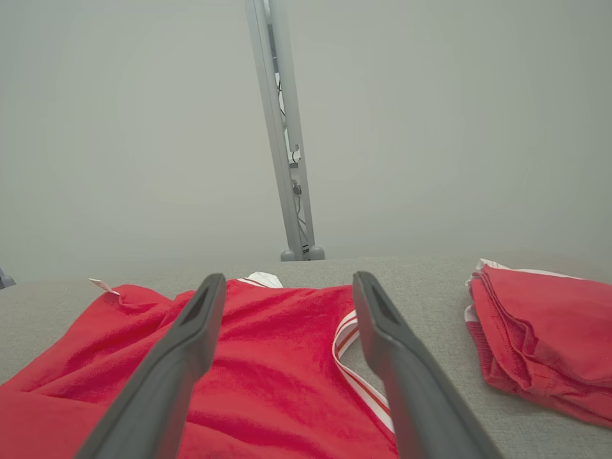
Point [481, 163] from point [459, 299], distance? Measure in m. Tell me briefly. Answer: Best guess: 0.454 m.
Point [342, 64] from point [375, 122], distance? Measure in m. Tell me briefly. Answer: Best guess: 0.136 m.
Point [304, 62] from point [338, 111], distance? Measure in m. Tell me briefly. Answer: Best guess: 0.123 m.
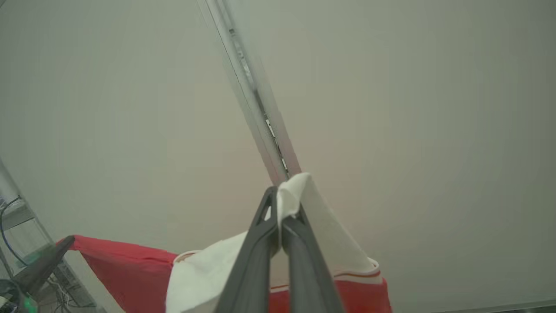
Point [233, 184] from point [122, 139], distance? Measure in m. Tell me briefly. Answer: Best guess: 0.339 m.
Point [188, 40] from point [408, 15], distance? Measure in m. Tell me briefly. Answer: Best guess: 0.440 m.
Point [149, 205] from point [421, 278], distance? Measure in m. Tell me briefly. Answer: Best guess: 0.695 m.
